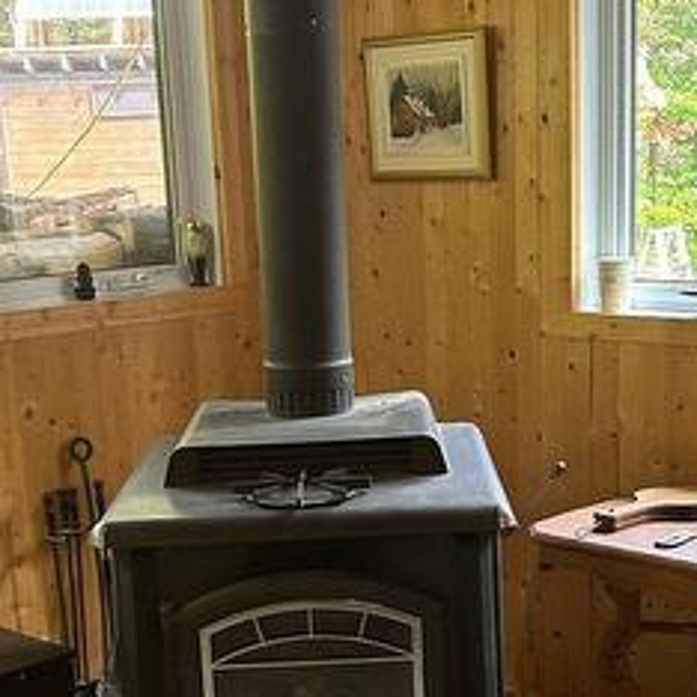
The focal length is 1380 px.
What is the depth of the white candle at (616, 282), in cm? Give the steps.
Edge pixels: (614, 257), (614, 313)
Physical span ~ 12.9 cm
Span in pixels = 313 - 257 = 56 px
Depth = focal length * physical span / span in pixels = 1380 * 12.9 / 56 = 317.9 cm
